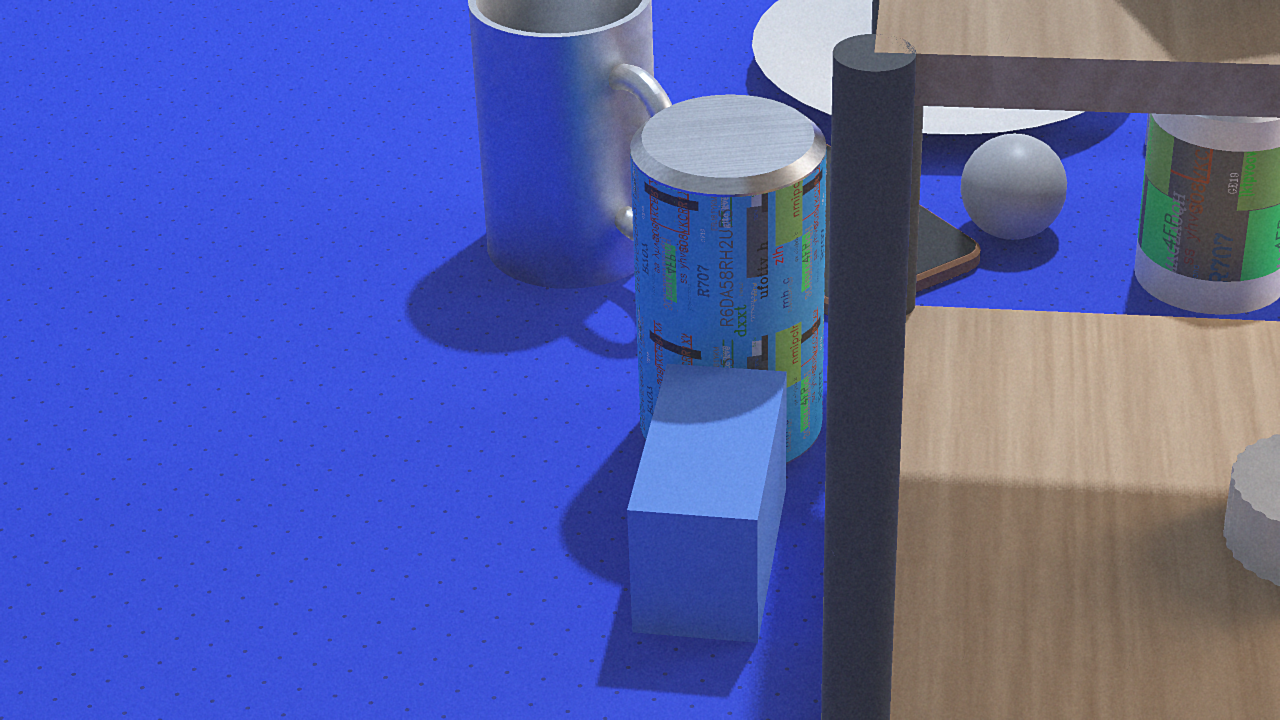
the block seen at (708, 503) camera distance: 28.8 inches
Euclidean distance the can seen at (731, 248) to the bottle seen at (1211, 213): 8.6 inches
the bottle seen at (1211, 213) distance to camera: 34.6 inches
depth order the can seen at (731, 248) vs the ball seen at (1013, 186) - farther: the ball
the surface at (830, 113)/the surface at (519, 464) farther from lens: the surface at (830, 113)
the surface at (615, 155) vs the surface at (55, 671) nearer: the surface at (55, 671)
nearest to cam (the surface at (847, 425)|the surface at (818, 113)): the surface at (847, 425)
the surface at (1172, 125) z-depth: 34.3 inches
